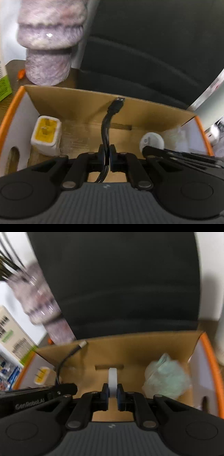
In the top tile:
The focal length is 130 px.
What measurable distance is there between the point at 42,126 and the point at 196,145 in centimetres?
27.3

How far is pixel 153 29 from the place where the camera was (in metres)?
0.157

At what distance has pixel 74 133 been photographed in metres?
0.200

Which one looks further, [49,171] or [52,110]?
[52,110]

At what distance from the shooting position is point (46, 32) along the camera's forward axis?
0.146 meters

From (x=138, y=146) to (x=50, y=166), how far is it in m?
0.178

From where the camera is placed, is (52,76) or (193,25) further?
(52,76)

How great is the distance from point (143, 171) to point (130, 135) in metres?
0.163

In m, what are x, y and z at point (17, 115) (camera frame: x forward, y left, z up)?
(0.129, 0.117, -0.003)

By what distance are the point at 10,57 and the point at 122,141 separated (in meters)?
0.400

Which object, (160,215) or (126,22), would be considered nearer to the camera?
(160,215)

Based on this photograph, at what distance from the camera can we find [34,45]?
155 mm

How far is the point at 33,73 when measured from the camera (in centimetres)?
21.3

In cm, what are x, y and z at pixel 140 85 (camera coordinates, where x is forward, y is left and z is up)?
(23.8, -5.4, 5.1)

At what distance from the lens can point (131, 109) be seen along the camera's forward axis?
0.679ft

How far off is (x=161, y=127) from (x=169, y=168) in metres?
0.191

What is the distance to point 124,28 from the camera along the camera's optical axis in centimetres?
16.0

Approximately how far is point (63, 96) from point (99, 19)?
0.123 metres

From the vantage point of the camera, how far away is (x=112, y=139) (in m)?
0.217

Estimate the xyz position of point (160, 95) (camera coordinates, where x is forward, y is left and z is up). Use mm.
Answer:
(251, -99, 34)

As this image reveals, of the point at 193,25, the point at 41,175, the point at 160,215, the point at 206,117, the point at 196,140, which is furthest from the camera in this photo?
the point at 206,117

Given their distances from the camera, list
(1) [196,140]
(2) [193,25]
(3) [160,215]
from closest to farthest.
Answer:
(3) [160,215], (2) [193,25], (1) [196,140]

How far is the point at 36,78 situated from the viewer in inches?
8.71
